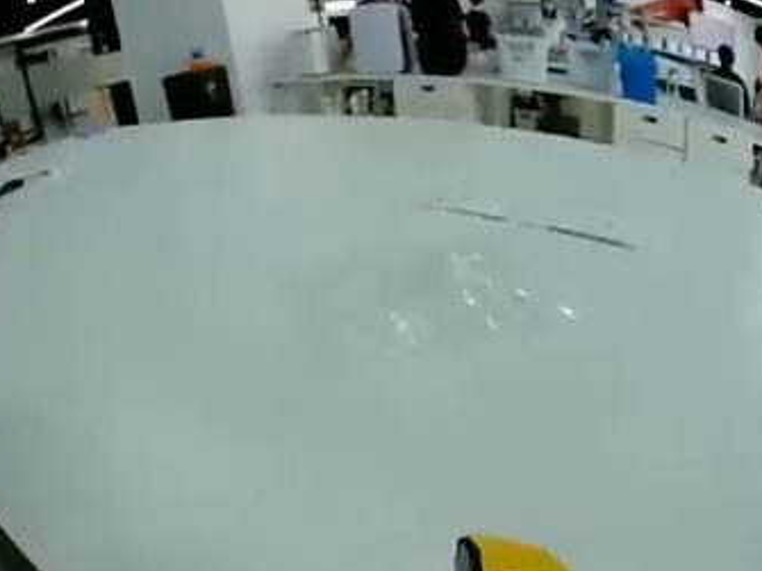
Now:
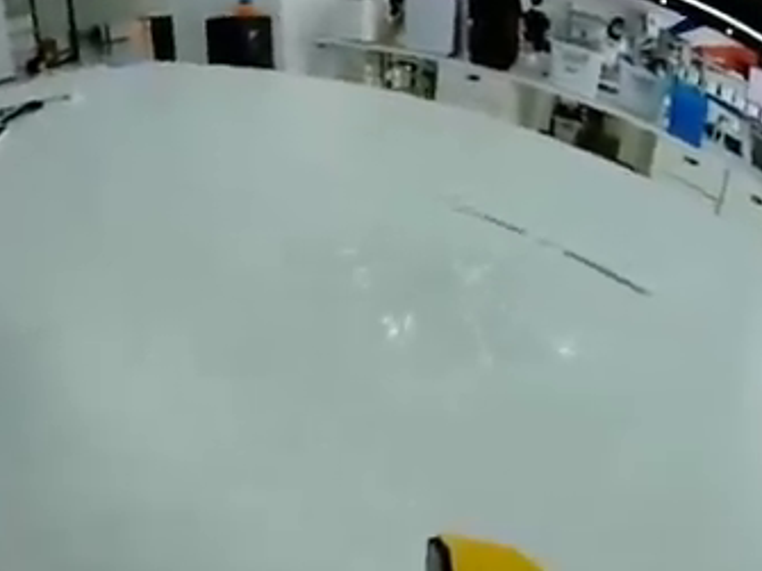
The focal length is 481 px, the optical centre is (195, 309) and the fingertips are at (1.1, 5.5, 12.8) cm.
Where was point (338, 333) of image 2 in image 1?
[346, 346]
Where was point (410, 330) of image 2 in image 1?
[409, 335]
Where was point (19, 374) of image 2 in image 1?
[61, 428]
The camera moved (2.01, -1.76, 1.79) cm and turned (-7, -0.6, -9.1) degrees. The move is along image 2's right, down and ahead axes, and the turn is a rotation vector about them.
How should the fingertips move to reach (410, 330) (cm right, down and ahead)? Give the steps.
In image 1: (409, 335)
Lens distortion: too large to triangulate
Estimated depth ≈ 33.3 cm
Right of the camera ≈ 16.1 cm
Down from the camera ≈ 1.6 cm
Offset = (right, down, depth) - fingertips = (16.1, 1.6, 33.3) - (1.1, 5.5, 12.8) = (15.0, -3.9, 20.5) cm
Between the fingers? no
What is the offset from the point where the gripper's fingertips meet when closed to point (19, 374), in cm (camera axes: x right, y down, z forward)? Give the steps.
In image 1: (61, 428)
Lens distortion: too large to triangulate
Estimated depth ≈ 32.2 cm
Right of the camera ≈ -12.4 cm
Down from the camera ≈ 4.6 cm
Offset = (right, down, depth) - fingertips = (-12.4, 4.6, 32.2) - (1.1, 5.5, 12.8) = (-13.5, -0.9, 19.4) cm
Between the fingers? no
